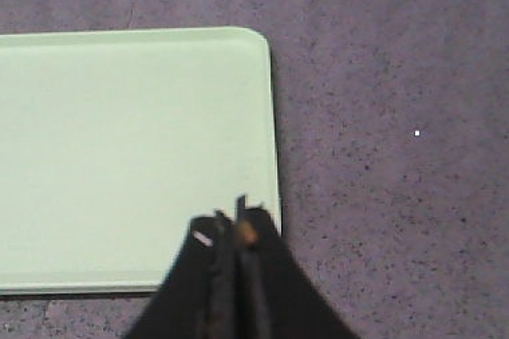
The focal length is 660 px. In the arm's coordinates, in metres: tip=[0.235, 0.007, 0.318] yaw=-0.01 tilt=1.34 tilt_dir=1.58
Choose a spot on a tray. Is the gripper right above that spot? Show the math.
Tray: at (14, 162)
Spot straight below the gripper: below the picture
Error right in the picture ≈ -0.162 m
Error up in the picture ≈ 0.260 m
Picture right, in the arm's axes = (cos(yaw), sin(yaw)) = (cos(-0.01), sin(-0.01)) = (1.000, -0.010)
Picture up, in the arm's axes = (-sin(yaw), cos(yaw)) = (0.010, 1.000)
Move = error right × picture right + error up × picture up = -0.162 × (1.000, -0.010) + 0.260 × (0.010, 1.000) = (-0.159, 0.262) m
Target = tip + move = (0.235, 0.007) + (-0.159, 0.262) = (0.076, 0.269) m
Distance to move = √((-0.159)² + 0.262²) = 0.306 m
Lined up (within 0.02 m)? 0.306 ≥ 0.02, so no
